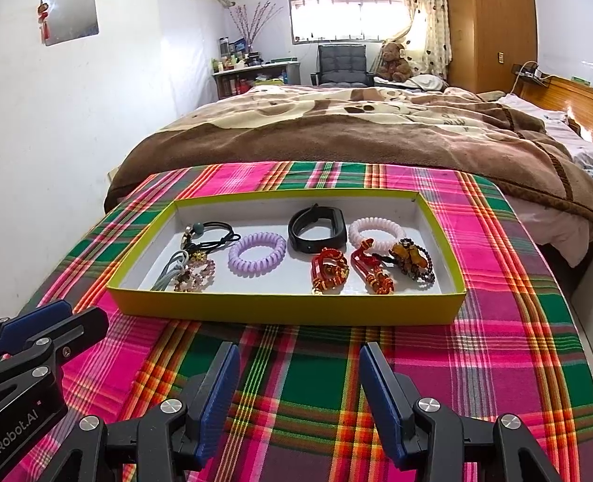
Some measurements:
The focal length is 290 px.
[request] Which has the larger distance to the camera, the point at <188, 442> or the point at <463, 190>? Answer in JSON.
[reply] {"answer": "point at <463, 190>"}
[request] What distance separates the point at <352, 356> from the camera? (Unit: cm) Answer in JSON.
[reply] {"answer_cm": 17.6}
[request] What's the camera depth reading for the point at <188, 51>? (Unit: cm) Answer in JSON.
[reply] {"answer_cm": 195.1}
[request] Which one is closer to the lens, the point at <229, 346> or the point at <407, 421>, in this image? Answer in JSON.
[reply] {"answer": "point at <407, 421>"}
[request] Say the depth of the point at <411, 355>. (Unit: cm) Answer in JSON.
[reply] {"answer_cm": 17.0}
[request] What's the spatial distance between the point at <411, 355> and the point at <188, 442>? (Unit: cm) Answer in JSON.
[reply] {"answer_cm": 15.5}
